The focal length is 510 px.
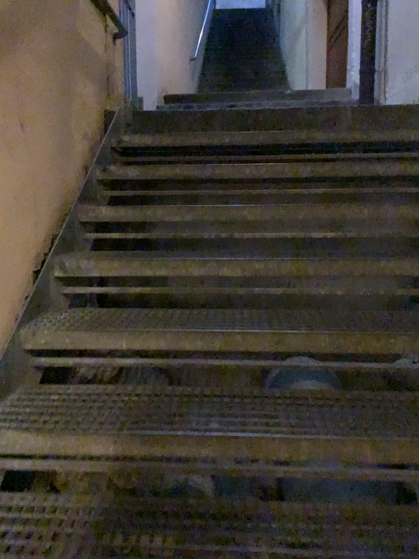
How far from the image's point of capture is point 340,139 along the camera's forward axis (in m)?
2.50

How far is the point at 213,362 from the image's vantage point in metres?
1.45

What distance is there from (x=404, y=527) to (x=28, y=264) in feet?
4.23

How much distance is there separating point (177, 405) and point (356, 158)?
4.84 feet

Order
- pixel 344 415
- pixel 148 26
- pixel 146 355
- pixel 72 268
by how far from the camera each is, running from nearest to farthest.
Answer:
pixel 344 415, pixel 146 355, pixel 72 268, pixel 148 26

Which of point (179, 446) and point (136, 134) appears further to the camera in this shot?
point (136, 134)

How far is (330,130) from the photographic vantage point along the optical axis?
2.66 m

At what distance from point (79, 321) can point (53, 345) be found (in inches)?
4.7

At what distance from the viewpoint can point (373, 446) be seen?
1.15m

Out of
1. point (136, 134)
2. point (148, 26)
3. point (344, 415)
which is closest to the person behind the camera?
point (344, 415)

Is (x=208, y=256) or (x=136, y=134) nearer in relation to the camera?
(x=208, y=256)

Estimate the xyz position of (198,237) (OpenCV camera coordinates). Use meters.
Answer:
(-0.04, -0.16, 1.94)

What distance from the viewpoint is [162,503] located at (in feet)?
4.15

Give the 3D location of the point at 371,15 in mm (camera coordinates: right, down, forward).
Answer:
(1204, -1967, 3801)

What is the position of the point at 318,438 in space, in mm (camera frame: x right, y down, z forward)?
(248, 362, 1156)

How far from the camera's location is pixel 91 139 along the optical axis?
97.6 inches

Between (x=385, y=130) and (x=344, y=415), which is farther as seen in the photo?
(x=385, y=130)

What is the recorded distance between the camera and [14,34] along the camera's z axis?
164cm

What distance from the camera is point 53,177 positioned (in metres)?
1.91

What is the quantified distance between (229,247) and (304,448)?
36.9 inches

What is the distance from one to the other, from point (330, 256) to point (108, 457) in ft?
3.52

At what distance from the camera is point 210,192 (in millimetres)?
2141

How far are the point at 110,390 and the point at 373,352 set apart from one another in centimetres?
75
